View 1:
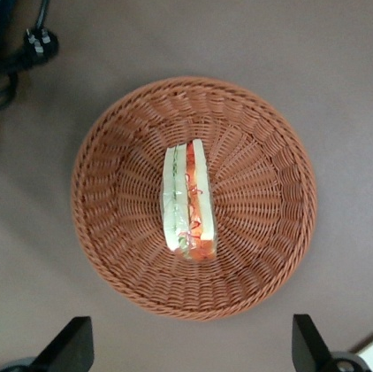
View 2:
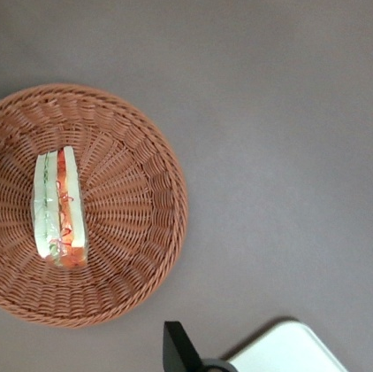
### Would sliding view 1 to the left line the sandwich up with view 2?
Yes

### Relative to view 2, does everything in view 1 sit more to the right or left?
Right

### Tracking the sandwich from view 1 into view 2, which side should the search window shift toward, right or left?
Left

